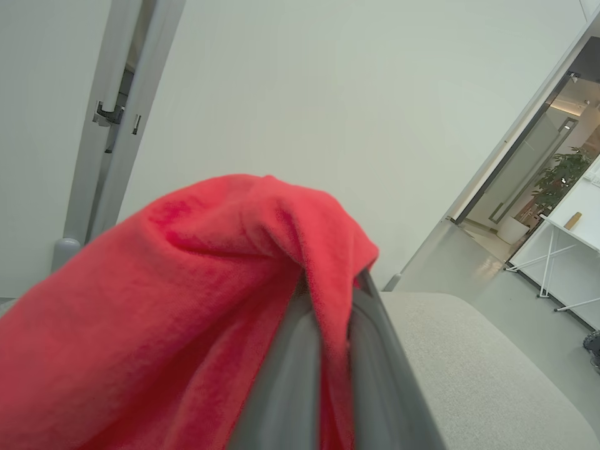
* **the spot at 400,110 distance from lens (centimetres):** 71.5
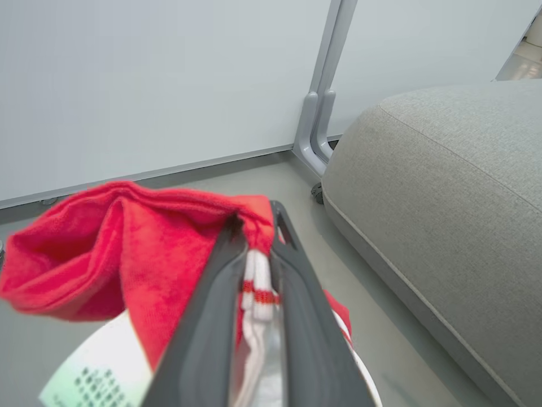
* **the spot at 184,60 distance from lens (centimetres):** 50.6
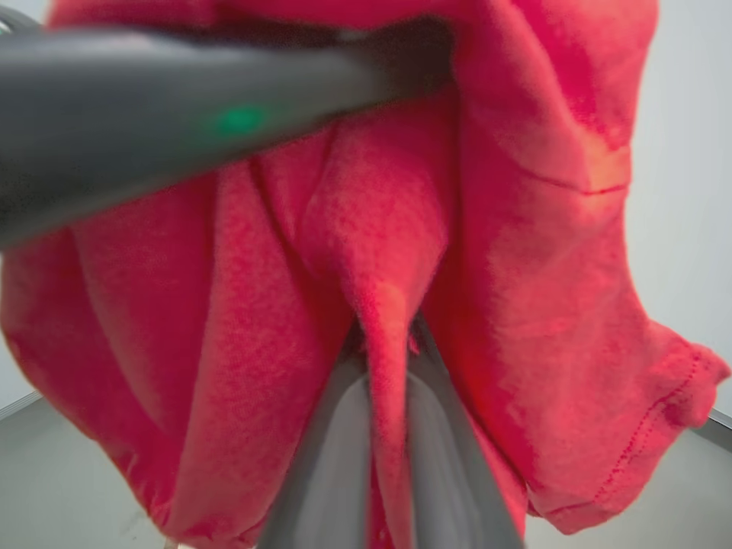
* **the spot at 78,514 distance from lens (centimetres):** 47.2
